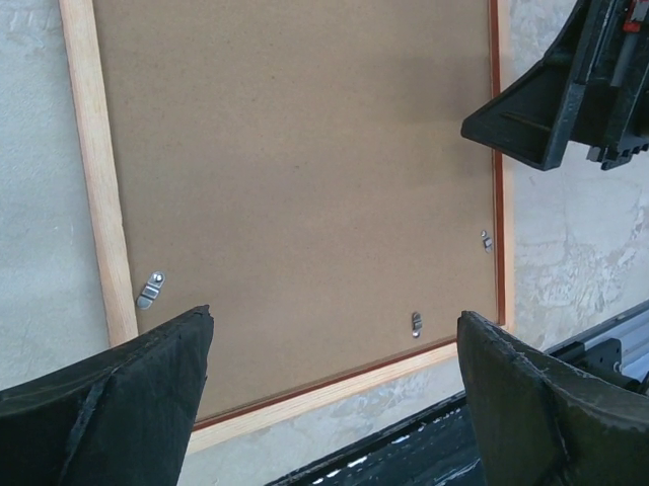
Q1. For alignment with the small metal clip @ (150, 293), would you move the gripper left or right? Reply in plain English.
A1. Left!

Q2. For alignment with the backing board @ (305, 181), would you move the gripper left or right? Reply in plain English.
A2. Left!

